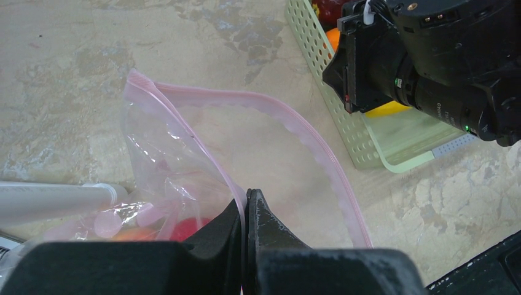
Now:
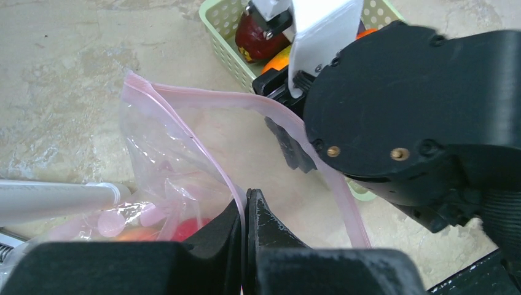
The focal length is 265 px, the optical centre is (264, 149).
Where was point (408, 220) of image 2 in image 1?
[405, 217]
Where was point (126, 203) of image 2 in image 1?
[123, 204]
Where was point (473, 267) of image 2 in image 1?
[470, 264]
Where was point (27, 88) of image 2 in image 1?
[22, 89]
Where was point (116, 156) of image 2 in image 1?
[112, 156]
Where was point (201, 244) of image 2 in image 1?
on the gripper
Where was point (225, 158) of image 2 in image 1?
[222, 158]
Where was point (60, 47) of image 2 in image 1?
[55, 47]
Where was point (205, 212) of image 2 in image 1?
[205, 211]
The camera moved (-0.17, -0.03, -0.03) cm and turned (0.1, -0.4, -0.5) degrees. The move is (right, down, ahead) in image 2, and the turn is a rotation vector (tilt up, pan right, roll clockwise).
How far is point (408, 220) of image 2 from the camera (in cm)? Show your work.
Match in image 1: (405, 217)
Lens distortion: small
With the camera's turn undone = (405, 217) rotated by (-0.1, 0.4, 0.5) degrees = (407, 219)
Disparity in x = 407 - 408 = -1 px, too small to triangulate
Estimated depth ≈ 37.7 cm
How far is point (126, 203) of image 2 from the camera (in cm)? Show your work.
Match in image 1: (123, 204)
Lens distortion: small
With the camera's turn undone = (123, 204) rotated by (-0.1, 0.4, 0.5) degrees = (125, 203)
Disparity in x = 125 - 126 = -1 px, too small to triangulate
Estimated depth ≈ 31.3 cm
